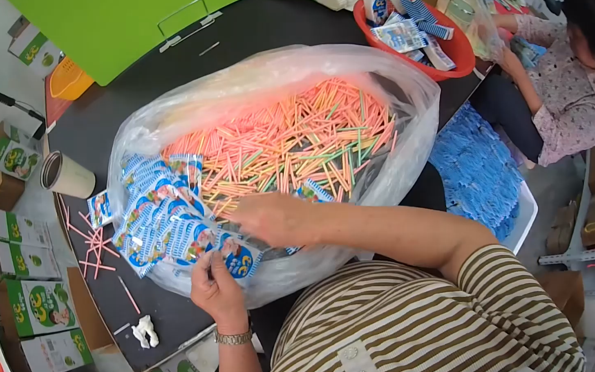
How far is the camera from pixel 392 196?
1.158 ft

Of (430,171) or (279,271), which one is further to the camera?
(430,171)

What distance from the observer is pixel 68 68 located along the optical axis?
510 mm

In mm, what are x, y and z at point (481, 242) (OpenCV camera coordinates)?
(235, 65, 246)

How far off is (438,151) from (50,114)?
1273 millimetres

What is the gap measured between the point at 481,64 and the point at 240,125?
2.327ft

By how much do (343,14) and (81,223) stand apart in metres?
0.859

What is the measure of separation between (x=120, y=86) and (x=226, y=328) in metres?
0.680

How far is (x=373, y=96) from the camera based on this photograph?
46.3 centimetres

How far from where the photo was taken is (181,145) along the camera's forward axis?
43.7 centimetres

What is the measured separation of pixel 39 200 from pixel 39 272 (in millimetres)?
710

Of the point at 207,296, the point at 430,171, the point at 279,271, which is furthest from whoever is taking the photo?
the point at 430,171

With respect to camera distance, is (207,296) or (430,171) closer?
(207,296)

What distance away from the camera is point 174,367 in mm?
596

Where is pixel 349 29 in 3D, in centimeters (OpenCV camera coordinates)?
(15.8, -42.4, 58.0)

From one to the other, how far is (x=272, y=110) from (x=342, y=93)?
13.9 centimetres

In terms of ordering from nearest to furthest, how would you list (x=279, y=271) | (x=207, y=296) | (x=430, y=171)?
(x=207, y=296)
(x=279, y=271)
(x=430, y=171)

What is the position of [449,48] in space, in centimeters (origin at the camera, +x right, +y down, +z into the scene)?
(38.0, -32.7, 45.4)

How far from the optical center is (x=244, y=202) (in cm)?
31.6

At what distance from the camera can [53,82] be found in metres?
0.472

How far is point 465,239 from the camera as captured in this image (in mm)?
248

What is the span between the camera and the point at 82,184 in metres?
0.399
